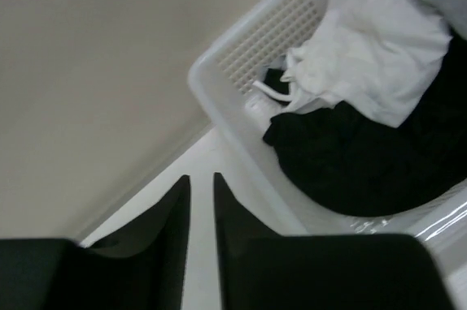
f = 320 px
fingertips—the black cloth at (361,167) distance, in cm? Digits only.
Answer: 23.7
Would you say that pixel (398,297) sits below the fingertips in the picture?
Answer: yes
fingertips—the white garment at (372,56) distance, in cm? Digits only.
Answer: 29.2
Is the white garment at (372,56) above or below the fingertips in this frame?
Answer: above
